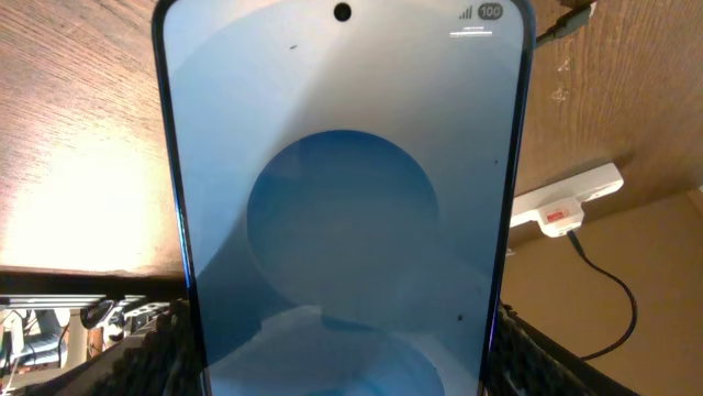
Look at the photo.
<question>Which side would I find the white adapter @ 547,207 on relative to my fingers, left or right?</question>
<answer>Going by the photo, right.</answer>
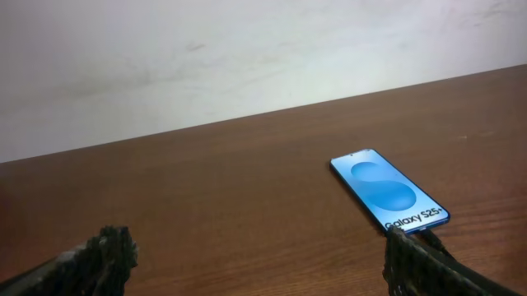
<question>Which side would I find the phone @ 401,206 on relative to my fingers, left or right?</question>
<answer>Going by the photo, right.</answer>
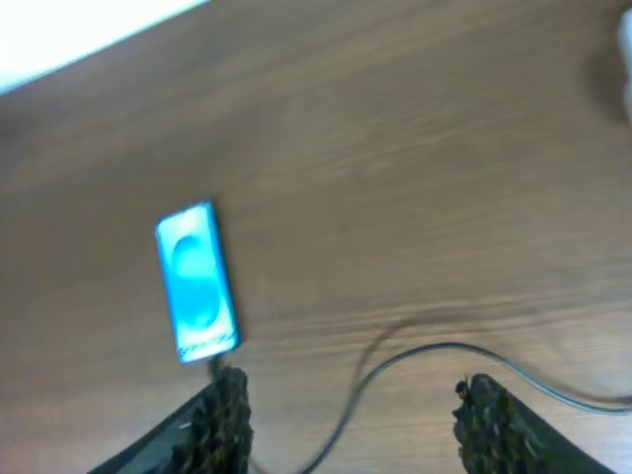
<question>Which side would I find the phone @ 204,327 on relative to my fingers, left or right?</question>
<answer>Going by the photo, left.</answer>
